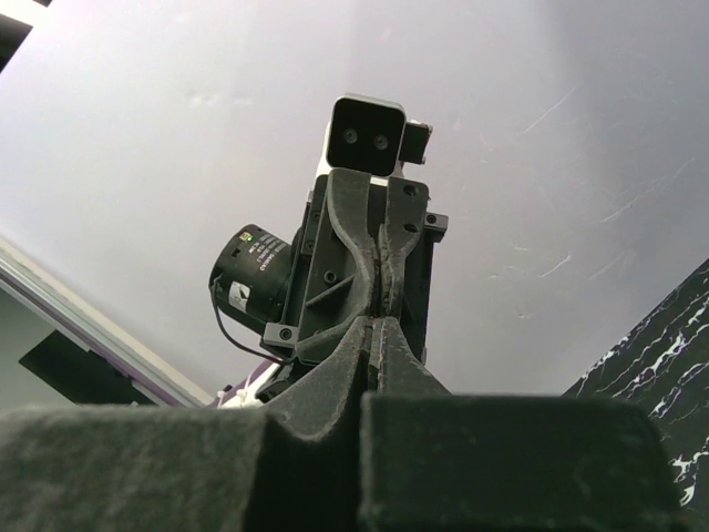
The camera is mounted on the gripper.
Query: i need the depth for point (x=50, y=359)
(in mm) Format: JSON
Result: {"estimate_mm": 916}
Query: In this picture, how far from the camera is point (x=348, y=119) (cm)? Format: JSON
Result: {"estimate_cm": 28.1}
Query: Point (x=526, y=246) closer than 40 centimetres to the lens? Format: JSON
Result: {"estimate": false}
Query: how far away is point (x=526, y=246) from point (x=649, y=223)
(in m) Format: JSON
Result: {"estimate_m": 0.196}
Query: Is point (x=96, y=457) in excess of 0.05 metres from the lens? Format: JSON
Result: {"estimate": false}
